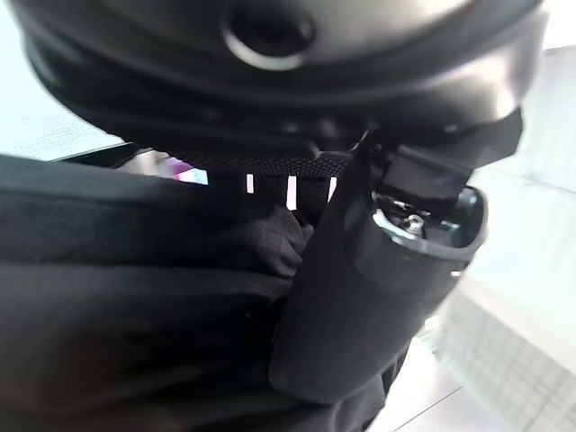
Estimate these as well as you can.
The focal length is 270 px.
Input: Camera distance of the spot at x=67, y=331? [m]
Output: 0.098 m.
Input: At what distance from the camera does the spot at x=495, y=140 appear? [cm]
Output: 7.0 cm.
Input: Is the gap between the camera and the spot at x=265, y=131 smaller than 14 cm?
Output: Yes.
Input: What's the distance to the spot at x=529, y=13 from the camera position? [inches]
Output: 1.7 in.
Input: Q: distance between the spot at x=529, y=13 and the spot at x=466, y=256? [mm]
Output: 50 mm.
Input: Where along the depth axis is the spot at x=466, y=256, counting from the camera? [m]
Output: 0.069 m.
